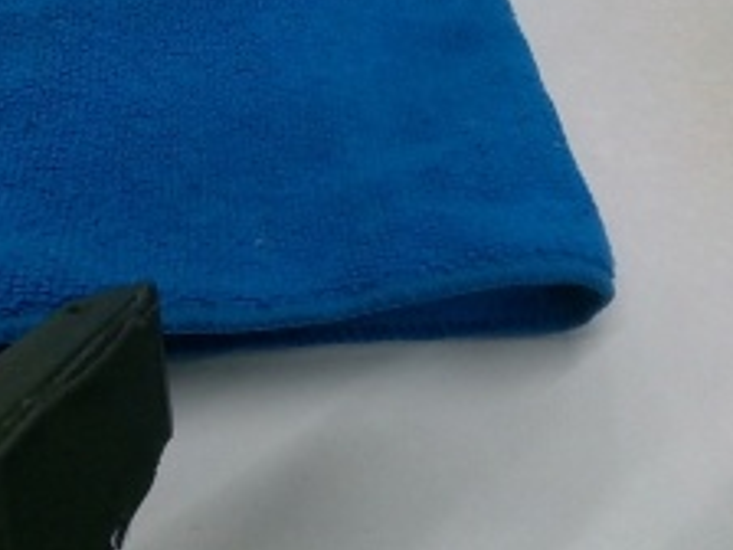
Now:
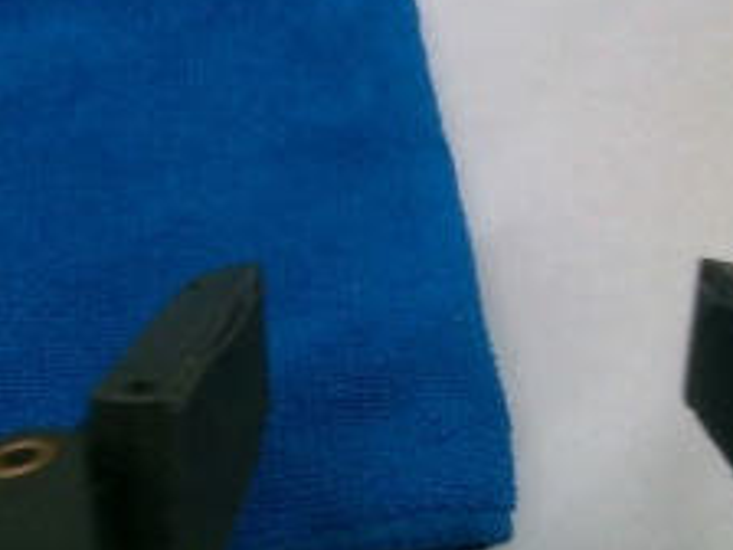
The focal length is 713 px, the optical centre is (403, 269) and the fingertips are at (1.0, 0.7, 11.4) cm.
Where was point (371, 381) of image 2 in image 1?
[495, 178]
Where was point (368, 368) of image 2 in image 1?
[491, 169]
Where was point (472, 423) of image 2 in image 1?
[576, 214]
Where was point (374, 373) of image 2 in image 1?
[497, 173]
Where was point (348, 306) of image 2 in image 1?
[468, 132]
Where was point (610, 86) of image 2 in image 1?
[645, 30]
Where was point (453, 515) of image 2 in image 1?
[573, 260]
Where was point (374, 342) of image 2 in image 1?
[494, 153]
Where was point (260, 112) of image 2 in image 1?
[375, 14]
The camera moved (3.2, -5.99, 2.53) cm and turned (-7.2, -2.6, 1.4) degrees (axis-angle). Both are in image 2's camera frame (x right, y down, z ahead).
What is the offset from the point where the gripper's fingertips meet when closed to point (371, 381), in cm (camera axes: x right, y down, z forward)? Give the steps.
In image 1: (495, 178)
Lens distortion: small
Corrected for the turn = (495, 178) rotated by (7.2, 2.6, -1.4) degrees = (527, 81)
Disparity in y = 81 - 381 = -300 px
Pixels from centre = 81 - 269 = -188 px
Depth = (focal length × move down - pixels from centre × move ahead) / disparity = (713 × (-5.99) - (-188) × 2.53) / (-300) = (-4270.87 - (-475.64)) / (-300) = -3795.23 / (-300) = 12.7 cm
Right of the camera = (x - centre x) × depth / focal length = (371 - 403) × 12.7 / 713 = -0.6 cm
Down from the camera = (y - centre y) × depth / focal length = (381 - 269) × 12.7 / 713 = 2.0 cm
From the fingertips = (right, down, depth) - fingertips = (-0.6, 2.0, 12.7) - (1.0, 0.7, 11.4) = (-1.6, 1.3, 1.3) cm
Between the fingers? maybe
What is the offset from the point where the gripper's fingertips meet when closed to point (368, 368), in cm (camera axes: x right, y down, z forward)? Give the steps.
In image 1: (491, 169)
Lens distortion: small
Corrected for the turn = (491, 169) rotated by (7.2, 2.6, -1.4) degrees = (523, 72)
Disparity in y = 72 - 368 = -296 px
Pixels from centre = 72 - 269 = -197 px
Depth = (focal length × move down - pixels from centre × move ahead) / disparity = (713 × (-5.99) - (-197) × 2.53) / (-296) = (-4270.87 - (-498.41)) / (-296) = -3772.46 / (-296) = 12.7 cm
Right of the camera = (x - centre x) × depth / focal length = (368 - 403) × 12.7 / 713 = -0.6 cm
Down from the camera = (y - centre y) × depth / focal length = (368 - 269) × 12.7 / 713 = 1.8 cm
From the fingertips = (right, down, depth) - fingertips = (-0.6, 1.8, 12.7) - (1.0, 0.7, 11.4) = (-1.6, 1.1, 1.3) cm
Between the fingers? maybe
